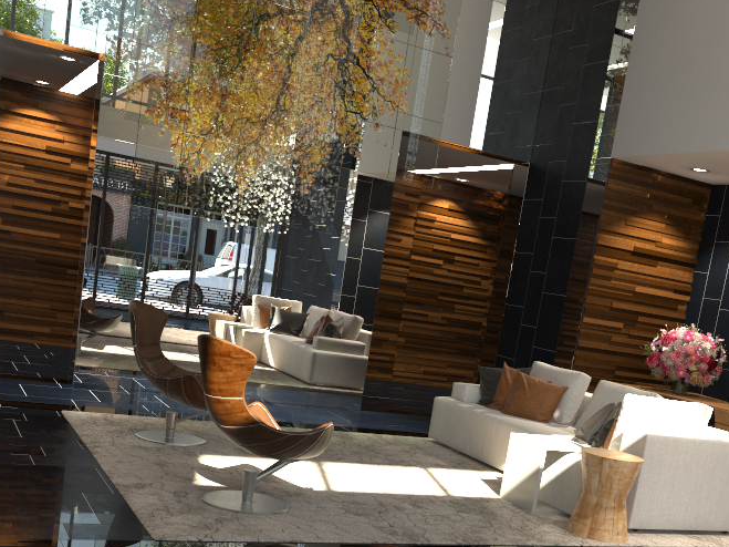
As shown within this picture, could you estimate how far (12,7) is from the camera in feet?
27.4

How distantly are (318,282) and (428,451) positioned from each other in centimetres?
236

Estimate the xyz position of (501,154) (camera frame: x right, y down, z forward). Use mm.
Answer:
(1438, -1210, 10259)

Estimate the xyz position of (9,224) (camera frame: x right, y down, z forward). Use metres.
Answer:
(-3.91, -0.49, 11.14)

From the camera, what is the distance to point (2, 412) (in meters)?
6.89

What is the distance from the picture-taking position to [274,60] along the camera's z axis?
8270 millimetres

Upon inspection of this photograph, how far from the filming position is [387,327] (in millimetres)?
13100

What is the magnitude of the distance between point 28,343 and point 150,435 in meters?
4.99

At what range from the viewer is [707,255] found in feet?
31.3

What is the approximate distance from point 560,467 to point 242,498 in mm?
2196

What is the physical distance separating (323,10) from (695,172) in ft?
12.1

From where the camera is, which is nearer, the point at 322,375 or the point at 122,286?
the point at 122,286

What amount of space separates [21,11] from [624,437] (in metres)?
5.86

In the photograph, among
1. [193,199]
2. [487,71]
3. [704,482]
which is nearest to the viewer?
[704,482]

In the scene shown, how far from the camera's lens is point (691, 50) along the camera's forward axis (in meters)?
8.40

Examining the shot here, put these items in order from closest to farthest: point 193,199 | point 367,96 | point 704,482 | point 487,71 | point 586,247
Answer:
point 704,482
point 193,199
point 367,96
point 586,247
point 487,71

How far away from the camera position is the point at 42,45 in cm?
876

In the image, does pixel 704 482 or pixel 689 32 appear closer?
pixel 704 482

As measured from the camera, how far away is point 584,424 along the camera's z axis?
6.72m

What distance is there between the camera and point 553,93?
10.2 metres

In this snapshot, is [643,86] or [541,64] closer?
[643,86]

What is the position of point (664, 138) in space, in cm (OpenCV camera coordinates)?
(262, -116, 852)

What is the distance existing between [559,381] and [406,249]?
5.58 m
